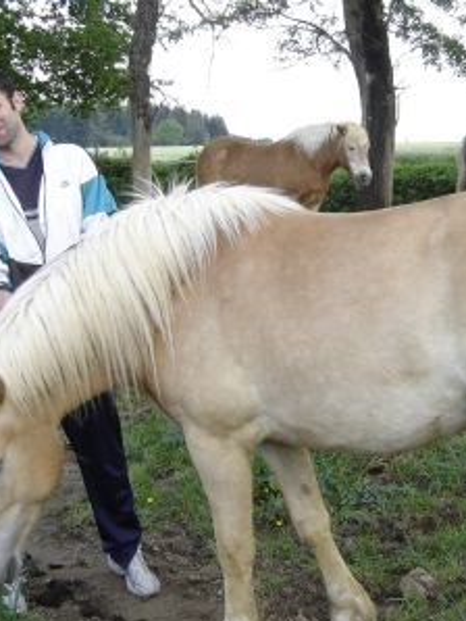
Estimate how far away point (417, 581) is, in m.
3.64
